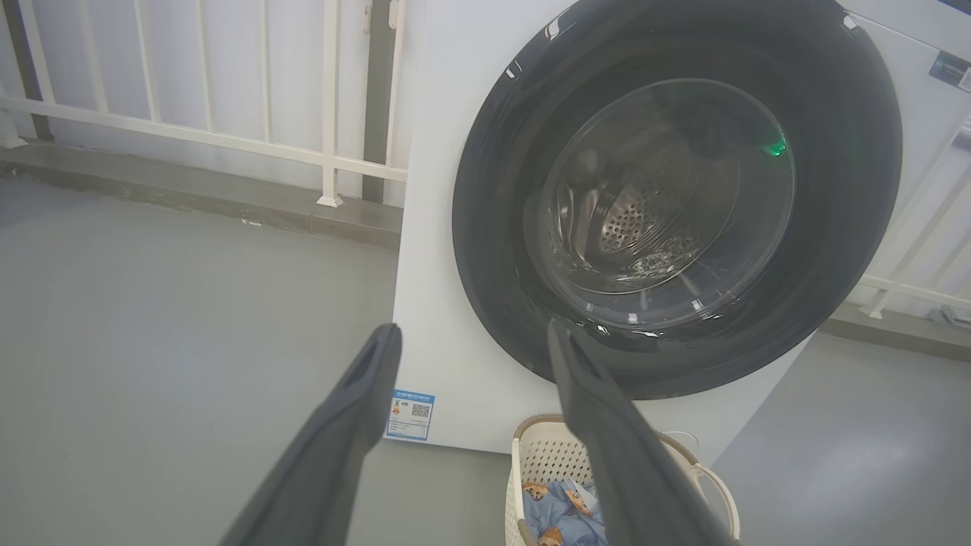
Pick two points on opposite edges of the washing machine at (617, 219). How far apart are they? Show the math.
Actual size ≈ 50.9 cm
Edges: (405, 207), (882, 235)
Apparent size = √((882 − 405)² + (235 − 207)²) = 478 px
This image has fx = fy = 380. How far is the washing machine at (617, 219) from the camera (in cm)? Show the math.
Depth = focal length × actual size / apparent size = 380 × 50.9 / 478 = 40.5 cm
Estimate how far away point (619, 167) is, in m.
0.429
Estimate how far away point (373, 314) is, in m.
0.862
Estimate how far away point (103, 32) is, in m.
0.944
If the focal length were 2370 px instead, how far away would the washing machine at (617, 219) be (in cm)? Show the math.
Depth = focal length × actual size / apparent size = 2370 × 50.9 / 478 = 252.4 cm
